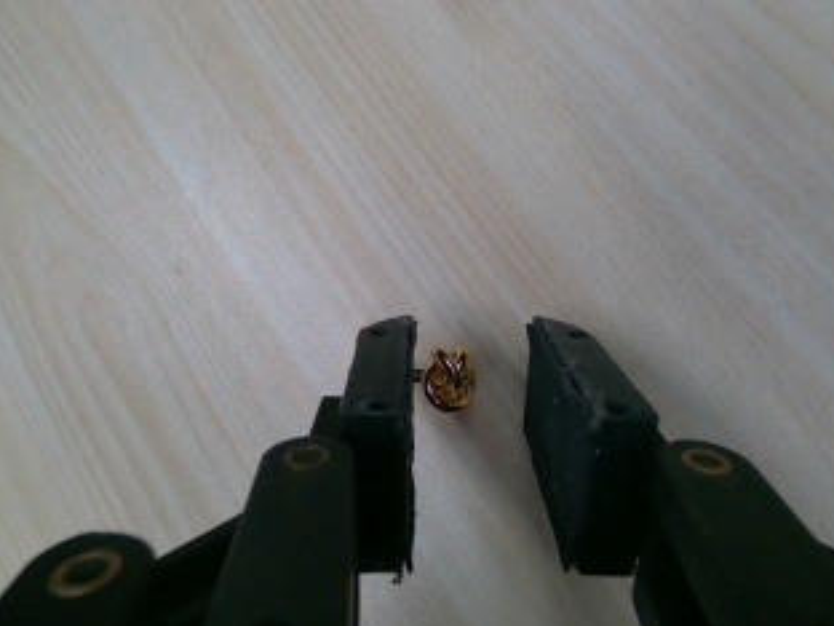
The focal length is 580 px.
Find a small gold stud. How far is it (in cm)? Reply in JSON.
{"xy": [450, 375], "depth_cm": 11.2}
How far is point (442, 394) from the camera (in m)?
0.113
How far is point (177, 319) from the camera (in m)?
0.132
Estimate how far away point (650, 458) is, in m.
0.069
